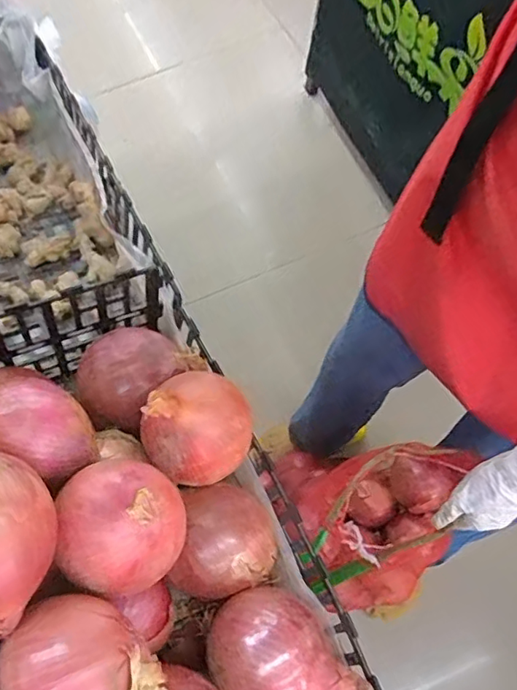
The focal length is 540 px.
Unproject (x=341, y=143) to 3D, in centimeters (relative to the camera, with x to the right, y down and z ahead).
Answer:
(19.9, -51.3, 165.5)

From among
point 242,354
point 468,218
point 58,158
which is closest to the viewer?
point 468,218

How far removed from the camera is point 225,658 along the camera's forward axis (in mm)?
328

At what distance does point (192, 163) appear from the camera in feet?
5.392

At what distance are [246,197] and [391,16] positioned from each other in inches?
19.41

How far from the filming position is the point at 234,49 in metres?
1.740

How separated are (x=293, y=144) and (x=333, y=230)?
0.307 metres

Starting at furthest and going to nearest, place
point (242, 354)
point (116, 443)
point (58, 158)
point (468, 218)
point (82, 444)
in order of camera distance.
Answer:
point (242, 354), point (58, 158), point (468, 218), point (116, 443), point (82, 444)

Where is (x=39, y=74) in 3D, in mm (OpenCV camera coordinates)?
(-239, -275, 609)

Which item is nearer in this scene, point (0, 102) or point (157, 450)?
point (157, 450)

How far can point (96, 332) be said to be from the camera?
0.463 metres

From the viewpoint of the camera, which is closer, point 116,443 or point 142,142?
point 116,443

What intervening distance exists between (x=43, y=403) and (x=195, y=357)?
0.142 meters

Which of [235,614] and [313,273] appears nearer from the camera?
[235,614]

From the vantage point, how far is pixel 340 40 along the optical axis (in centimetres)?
155.8

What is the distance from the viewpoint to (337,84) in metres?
1.593

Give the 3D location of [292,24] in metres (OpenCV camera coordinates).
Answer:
(0.073, -0.996, 2.043)

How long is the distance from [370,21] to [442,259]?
1.022m

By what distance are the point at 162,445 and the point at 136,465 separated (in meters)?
0.041

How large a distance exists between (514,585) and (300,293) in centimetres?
93.9

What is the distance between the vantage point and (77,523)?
0.967ft

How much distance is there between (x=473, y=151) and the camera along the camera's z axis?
1.682ft

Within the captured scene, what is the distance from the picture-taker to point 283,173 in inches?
64.55
